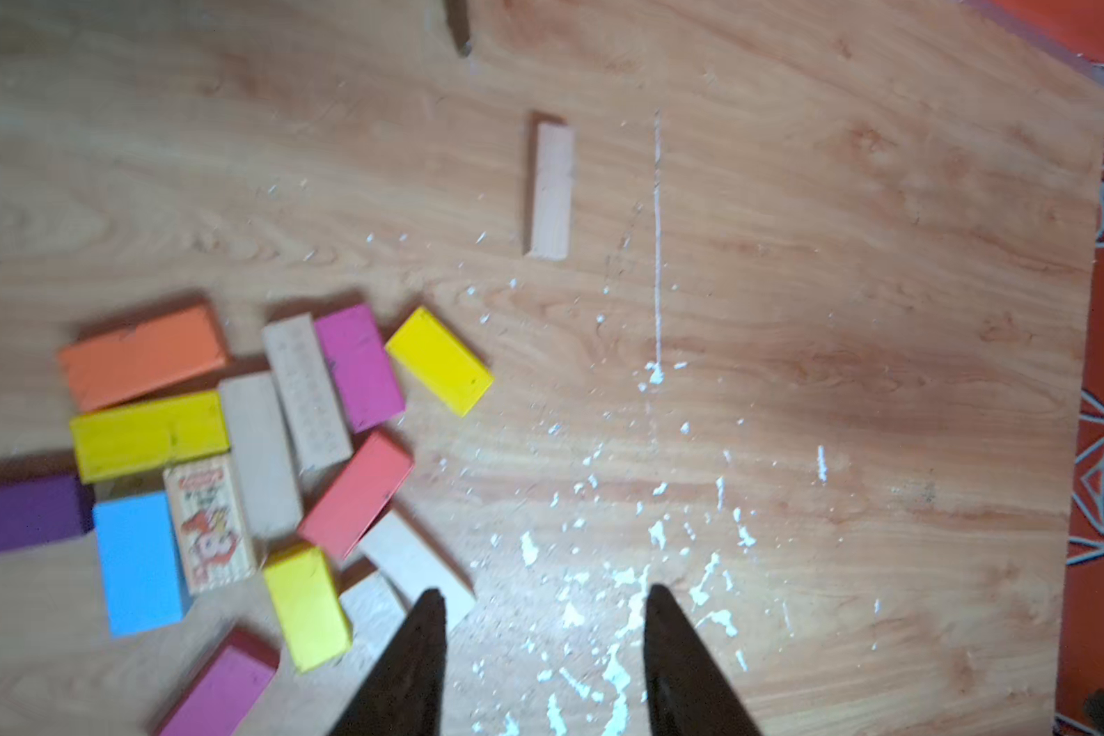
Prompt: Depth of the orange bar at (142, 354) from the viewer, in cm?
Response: 22.2 centimetres

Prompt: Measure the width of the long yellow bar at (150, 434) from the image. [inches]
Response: 1.2 inches

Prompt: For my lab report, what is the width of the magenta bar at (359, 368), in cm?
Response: 3.1 centimetres

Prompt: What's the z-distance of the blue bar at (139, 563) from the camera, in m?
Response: 0.222 metres

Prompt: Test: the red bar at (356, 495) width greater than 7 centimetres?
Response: No

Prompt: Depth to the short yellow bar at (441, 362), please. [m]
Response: 0.269 metres

